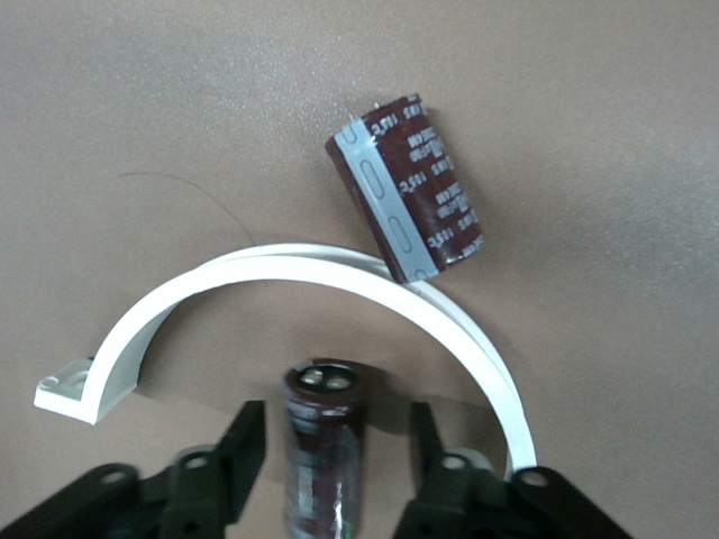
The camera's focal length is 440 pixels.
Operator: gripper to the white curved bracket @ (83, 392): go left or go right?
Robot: Going by the photo, left.
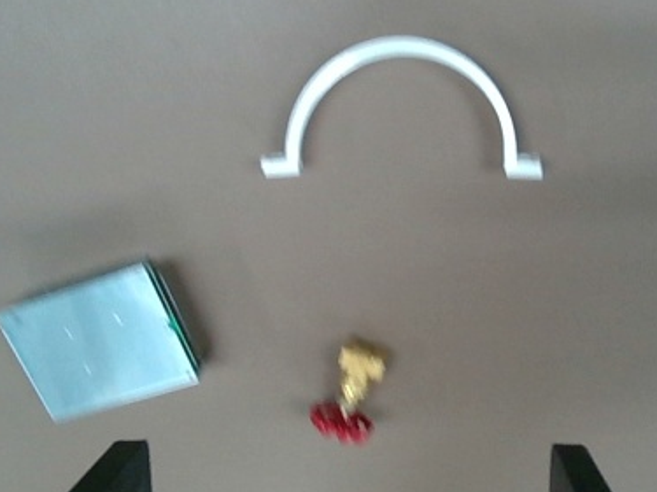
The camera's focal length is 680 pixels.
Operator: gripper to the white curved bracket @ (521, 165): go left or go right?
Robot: Going by the photo, right.
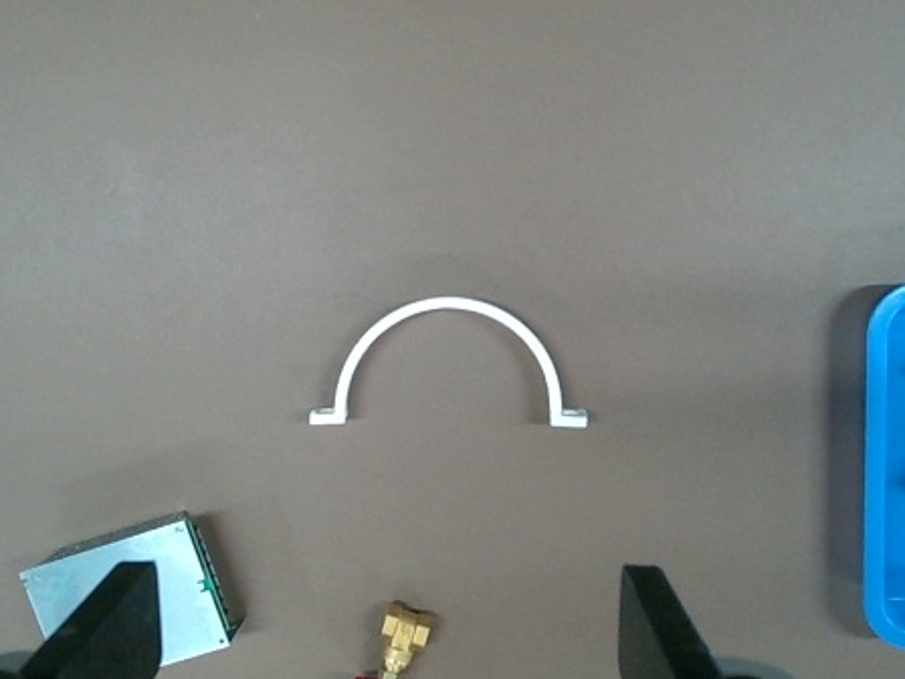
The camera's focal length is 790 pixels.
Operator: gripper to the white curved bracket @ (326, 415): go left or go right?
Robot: Going by the photo, left.
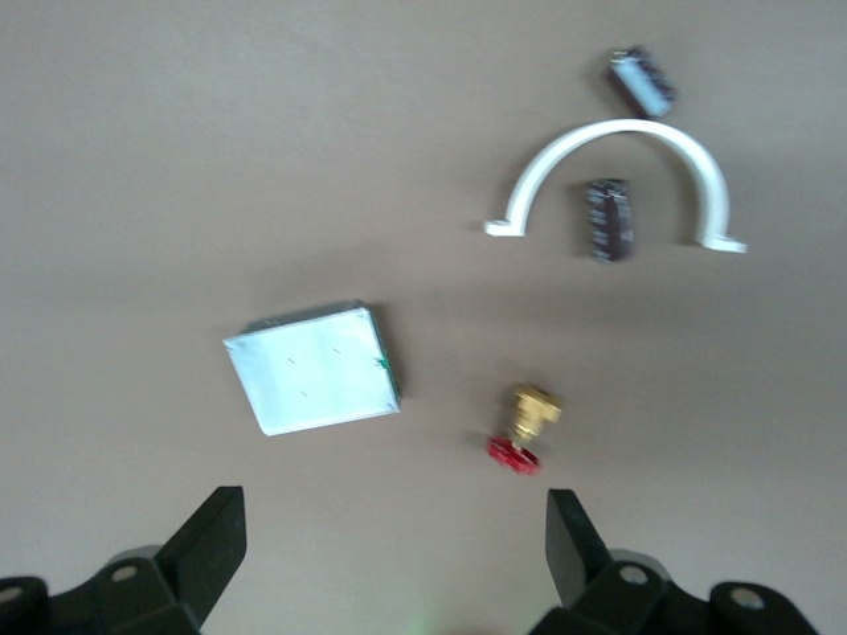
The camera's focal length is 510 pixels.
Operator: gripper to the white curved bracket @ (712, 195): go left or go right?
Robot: Going by the photo, right.
